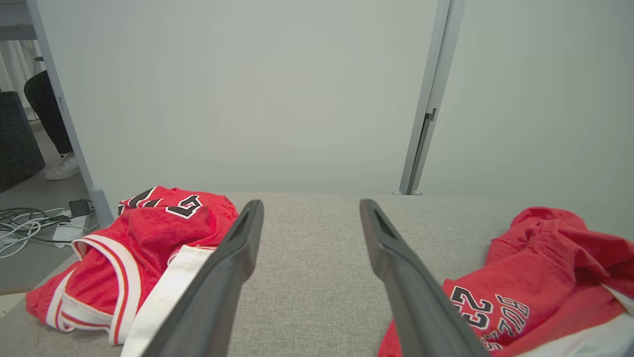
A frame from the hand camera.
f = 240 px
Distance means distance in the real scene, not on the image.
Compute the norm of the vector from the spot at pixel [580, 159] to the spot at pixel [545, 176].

Around 5.0in

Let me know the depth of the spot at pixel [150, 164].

Around 27.8in

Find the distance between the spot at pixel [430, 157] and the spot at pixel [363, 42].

Around 15.5in

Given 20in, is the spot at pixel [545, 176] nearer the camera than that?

No

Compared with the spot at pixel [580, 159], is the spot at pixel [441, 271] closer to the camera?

Yes

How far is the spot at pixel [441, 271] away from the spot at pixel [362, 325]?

Around 4.7in

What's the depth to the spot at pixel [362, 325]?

Around 8.7in

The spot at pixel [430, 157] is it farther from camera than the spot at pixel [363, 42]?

Yes

